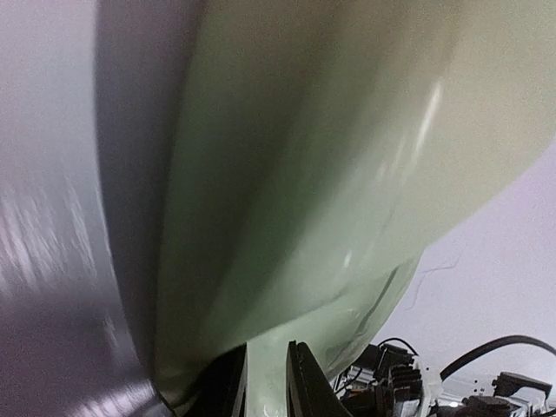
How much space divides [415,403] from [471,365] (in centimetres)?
67.6

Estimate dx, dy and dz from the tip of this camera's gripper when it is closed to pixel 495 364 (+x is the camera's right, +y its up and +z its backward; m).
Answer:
(0.637, -0.405, -0.488)

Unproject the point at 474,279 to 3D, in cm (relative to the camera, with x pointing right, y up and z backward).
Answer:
(51.3, -19.1, -60.6)

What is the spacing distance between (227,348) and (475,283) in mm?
762

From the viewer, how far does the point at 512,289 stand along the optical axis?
0.56 metres

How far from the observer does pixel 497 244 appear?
563 millimetres

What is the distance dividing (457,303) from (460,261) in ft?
0.40

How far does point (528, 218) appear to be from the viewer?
0.51 meters

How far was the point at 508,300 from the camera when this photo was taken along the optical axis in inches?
22.34

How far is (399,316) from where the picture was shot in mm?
723

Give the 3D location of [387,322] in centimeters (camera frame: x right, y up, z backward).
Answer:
(33.0, -33.7, -74.4)

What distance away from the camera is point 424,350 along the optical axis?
0.71 metres

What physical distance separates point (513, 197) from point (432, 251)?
244mm

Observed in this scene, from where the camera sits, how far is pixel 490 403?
216mm

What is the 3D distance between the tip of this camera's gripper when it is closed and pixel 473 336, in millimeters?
841

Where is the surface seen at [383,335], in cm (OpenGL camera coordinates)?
(32.8, -38.5, -75.9)

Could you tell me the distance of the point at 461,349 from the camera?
653 mm

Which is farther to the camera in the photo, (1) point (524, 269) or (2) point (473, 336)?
(2) point (473, 336)

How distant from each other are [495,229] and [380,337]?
44.0 cm

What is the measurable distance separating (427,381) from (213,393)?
0.20 m

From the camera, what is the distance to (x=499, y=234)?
557 millimetres
